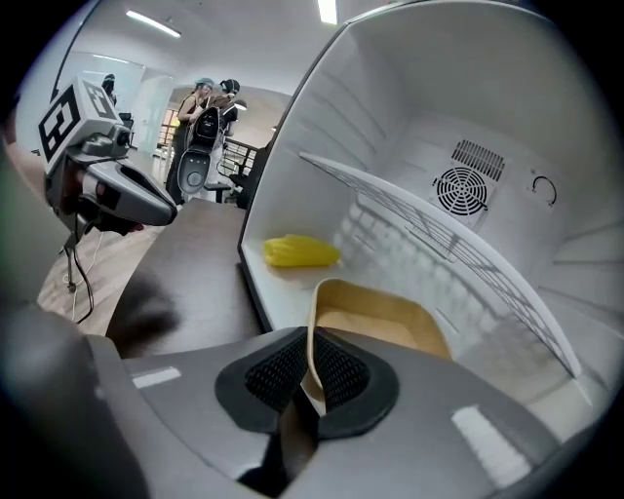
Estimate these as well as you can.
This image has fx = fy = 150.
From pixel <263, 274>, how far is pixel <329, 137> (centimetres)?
23.4 cm
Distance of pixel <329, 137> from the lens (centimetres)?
19.7 cm
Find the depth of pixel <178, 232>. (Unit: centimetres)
25.8 cm
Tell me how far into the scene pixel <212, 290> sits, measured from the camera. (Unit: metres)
0.200 m
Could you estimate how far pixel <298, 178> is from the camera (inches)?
8.7 in
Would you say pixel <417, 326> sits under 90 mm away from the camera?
no
